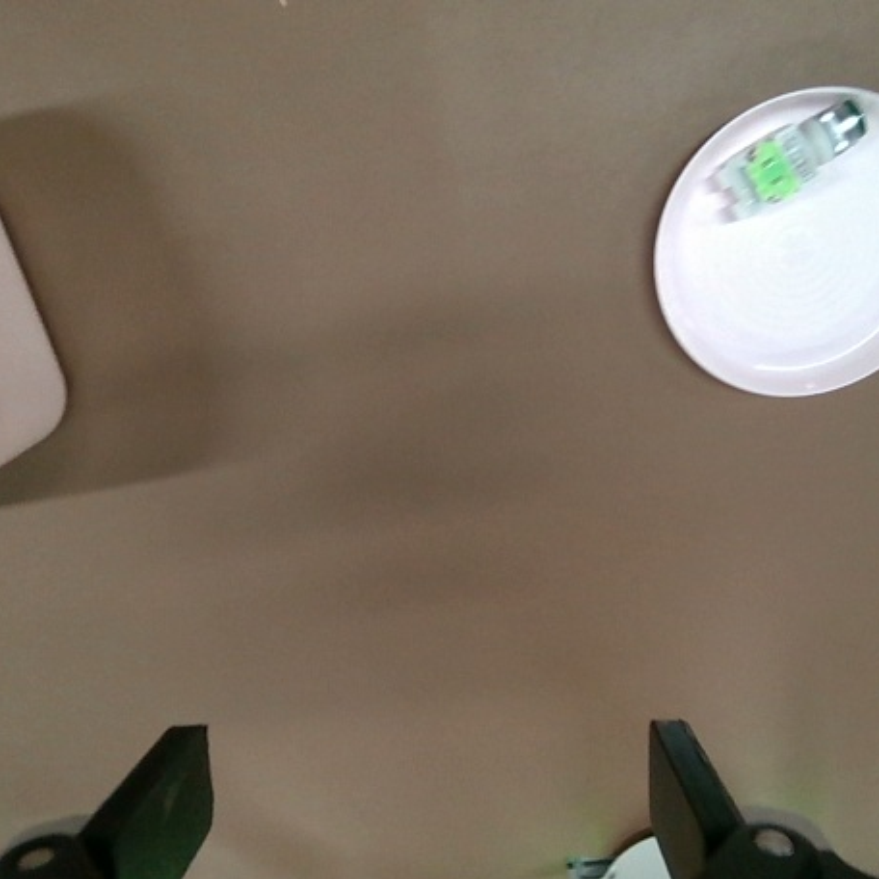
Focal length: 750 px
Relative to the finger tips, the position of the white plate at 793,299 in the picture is higher.
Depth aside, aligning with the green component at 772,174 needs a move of 185 mm to the right and 198 mm up.
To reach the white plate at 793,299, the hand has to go right.
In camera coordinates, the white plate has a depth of 483 mm.
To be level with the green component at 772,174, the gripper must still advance 293 mm.
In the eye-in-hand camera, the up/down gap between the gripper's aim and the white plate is 130 mm up.
